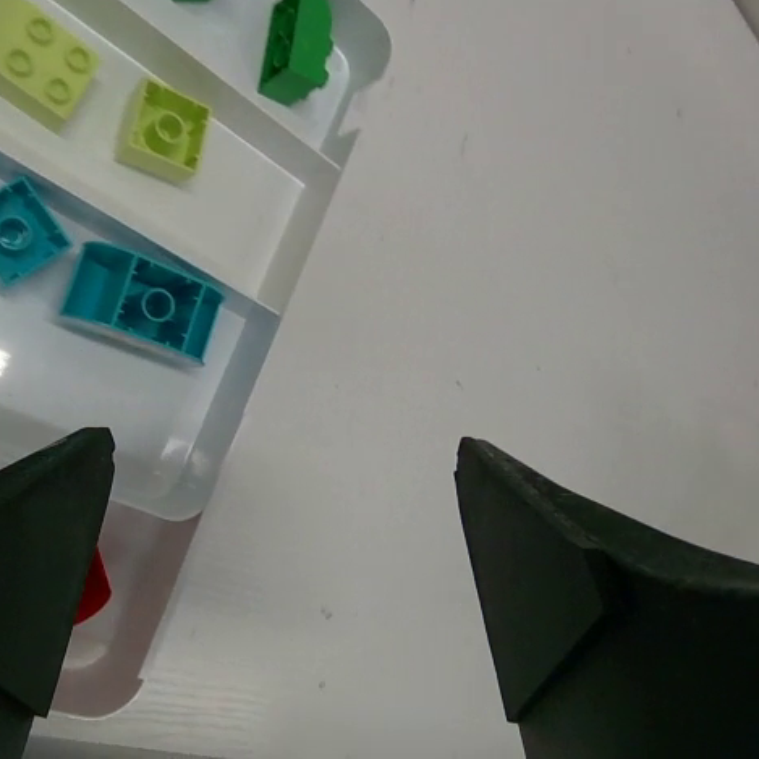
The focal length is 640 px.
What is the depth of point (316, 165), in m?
0.314
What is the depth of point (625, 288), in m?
0.498
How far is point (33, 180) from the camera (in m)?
0.240
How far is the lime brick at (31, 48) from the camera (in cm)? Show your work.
Physical size ~ 3.5 cm
Edge pixels: (0, 95), (51, 20)
Apparent size = sqrt((51 - 0)**2 + (95 - 20)**2) = 91 px
Distance from the camera = focal length * physical size / apparent size = 640 * 3.5 / 91 = 24.6 cm
